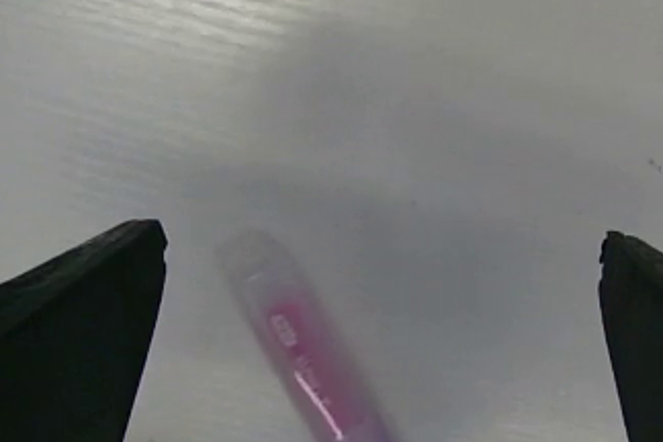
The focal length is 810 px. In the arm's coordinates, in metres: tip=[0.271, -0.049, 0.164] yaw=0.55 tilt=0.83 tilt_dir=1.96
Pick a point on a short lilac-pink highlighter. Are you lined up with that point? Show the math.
Short lilac-pink highlighter: at (322, 379)
Where the gripper would land if lowered vertically: (328, 176)
Gap right in the picture: about -0.004 m
Gap up in the picture: about -0.073 m
Picture right, in the arm's axes = (cos(yaw), sin(yaw)) = (cos(0.55), sin(0.55)) = (0.853, 0.523)
Picture up, in the arm's axes = (-sin(yaw), cos(yaw)) = (-0.523, 0.853)
Move = gap right * picture right + gap up * picture up = -0.004 * (0.853, 0.523) + (-0.073) * (-0.523, 0.853) = (0.035, -0.064) m
Target = tip + move = (0.271, -0.049) + (0.035, -0.064) = (0.306, -0.113) m
Length of the move = sqrt(0.035^2 + (-0.064)^2) = 0.073 m
Lined up (within 0.02 m)? 0.073 >= 0.02, so no
